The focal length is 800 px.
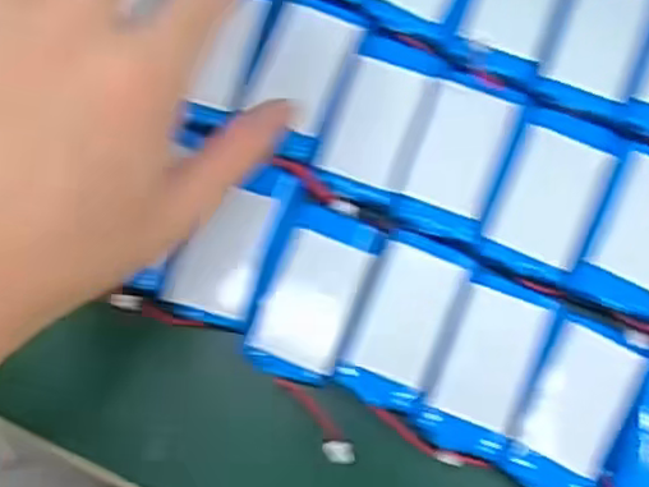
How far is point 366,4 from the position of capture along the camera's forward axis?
33.6 cm

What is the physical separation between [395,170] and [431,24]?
0.06 metres

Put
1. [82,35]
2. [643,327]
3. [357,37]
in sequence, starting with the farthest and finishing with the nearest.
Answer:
[357,37], [643,327], [82,35]

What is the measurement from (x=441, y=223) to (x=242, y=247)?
8.0cm

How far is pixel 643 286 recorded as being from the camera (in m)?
0.31

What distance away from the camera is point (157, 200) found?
25.1 centimetres

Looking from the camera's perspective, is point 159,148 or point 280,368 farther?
point 280,368

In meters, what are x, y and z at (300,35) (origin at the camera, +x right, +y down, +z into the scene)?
(-0.010, -0.086, 0.333)

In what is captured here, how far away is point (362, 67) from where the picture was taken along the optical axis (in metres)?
0.33

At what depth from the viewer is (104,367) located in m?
0.34

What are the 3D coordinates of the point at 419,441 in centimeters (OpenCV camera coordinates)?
(3.7, 7.8, 31.3)

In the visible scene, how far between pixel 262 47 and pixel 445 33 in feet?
0.25

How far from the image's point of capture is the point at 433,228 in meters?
0.32

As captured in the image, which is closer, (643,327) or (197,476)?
(643,327)

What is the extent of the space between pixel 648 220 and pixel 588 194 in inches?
0.98

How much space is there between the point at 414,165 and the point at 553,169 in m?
0.06

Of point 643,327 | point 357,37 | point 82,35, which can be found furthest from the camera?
point 357,37

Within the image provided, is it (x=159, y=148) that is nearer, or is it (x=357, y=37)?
(x=159, y=148)

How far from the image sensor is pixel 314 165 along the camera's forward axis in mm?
324

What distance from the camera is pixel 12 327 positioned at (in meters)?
0.24

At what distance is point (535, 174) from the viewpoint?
32.1cm

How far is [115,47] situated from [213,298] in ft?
0.38

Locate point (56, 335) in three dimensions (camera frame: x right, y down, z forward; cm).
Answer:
(-11.1, 3.8, 33.0)
